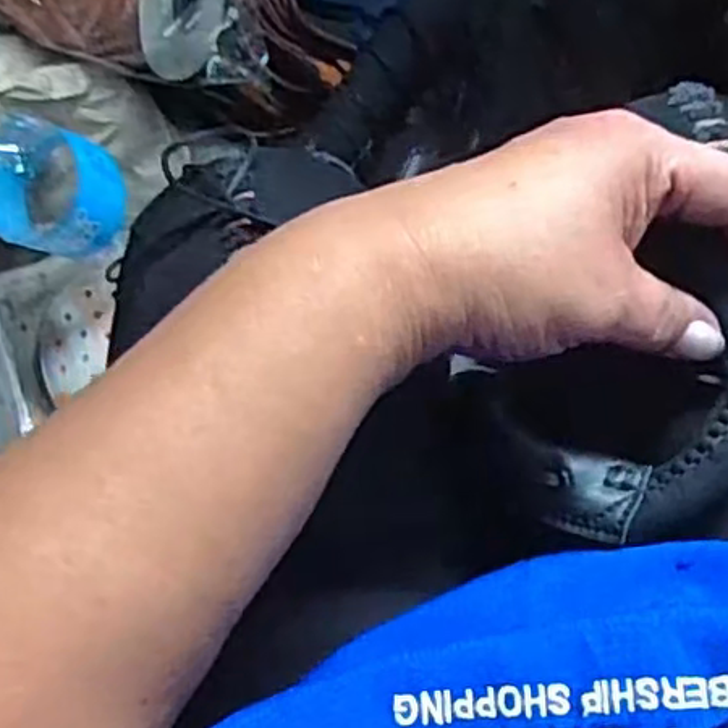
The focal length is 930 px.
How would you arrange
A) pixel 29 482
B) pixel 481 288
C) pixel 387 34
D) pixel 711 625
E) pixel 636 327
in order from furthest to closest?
pixel 387 34 > pixel 636 327 > pixel 481 288 > pixel 29 482 > pixel 711 625

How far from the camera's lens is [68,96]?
717mm

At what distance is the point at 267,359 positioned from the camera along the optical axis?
219 mm

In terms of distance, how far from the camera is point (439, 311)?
23.8 centimetres

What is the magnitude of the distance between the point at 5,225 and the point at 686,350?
0.50 m

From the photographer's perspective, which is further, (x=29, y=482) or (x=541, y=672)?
(x=29, y=482)

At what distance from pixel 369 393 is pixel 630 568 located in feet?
0.36

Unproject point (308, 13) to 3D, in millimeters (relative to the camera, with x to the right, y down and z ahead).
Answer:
(-39, -264, 755)

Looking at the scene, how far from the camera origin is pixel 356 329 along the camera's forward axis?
0.23m

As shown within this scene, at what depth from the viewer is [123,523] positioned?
0.660 feet

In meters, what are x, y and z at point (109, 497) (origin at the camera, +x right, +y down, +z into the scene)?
(-0.053, 0.029, 0.202)

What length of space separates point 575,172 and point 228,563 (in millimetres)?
134

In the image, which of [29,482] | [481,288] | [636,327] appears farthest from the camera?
[636,327]

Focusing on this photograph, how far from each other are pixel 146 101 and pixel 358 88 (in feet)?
0.56

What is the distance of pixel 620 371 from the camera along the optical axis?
0.33 metres

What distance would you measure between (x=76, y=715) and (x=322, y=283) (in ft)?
0.36

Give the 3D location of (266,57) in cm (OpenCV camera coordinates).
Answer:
(-7.1, -22.8, 74.6)

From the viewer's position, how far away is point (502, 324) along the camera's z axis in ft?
0.80

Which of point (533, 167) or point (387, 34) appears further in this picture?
point (387, 34)

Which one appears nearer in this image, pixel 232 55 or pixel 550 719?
pixel 550 719

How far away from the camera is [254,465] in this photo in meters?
0.22

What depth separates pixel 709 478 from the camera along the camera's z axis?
0.28 m

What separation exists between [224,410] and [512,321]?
0.263 ft
